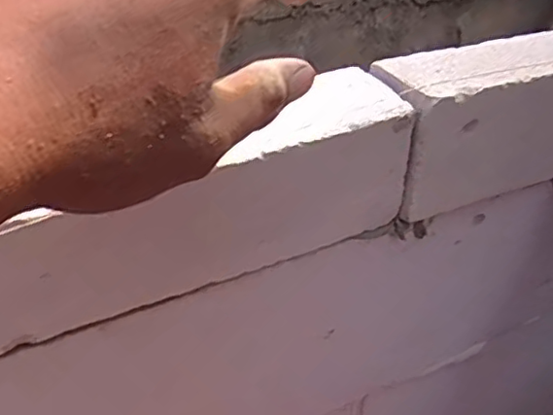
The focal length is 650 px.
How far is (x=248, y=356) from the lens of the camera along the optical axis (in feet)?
1.749

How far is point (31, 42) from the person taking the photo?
0.162 m

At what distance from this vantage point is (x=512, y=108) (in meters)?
0.484

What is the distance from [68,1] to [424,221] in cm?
37.4

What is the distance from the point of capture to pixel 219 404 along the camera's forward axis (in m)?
0.553

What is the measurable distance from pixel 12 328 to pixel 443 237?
1.069 feet

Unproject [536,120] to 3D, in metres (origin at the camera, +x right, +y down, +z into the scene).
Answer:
(0.215, -0.073, 0.523)

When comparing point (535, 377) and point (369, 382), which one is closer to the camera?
point (369, 382)

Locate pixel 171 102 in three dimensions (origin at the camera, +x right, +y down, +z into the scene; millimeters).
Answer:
(-29, -29, 185)

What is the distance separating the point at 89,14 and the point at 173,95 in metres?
0.030

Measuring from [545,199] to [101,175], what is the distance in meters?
0.482

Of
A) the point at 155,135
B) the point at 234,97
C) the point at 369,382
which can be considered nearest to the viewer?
the point at 155,135

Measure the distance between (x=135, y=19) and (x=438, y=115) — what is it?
0.304 metres

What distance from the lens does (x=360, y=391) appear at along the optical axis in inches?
23.27

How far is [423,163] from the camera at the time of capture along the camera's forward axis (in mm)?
465

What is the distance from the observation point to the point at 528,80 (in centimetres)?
47.2

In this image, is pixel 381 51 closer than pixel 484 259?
No

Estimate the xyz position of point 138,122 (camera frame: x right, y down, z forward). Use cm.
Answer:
(-3.7, -2.3, 18.0)

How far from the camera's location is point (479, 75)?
45.8cm

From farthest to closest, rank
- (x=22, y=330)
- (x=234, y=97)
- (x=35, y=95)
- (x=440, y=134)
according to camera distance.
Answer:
(x=440, y=134) → (x=22, y=330) → (x=234, y=97) → (x=35, y=95)

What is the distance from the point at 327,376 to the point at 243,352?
8.1 cm

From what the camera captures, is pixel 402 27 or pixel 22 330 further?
pixel 402 27

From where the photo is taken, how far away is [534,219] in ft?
1.913
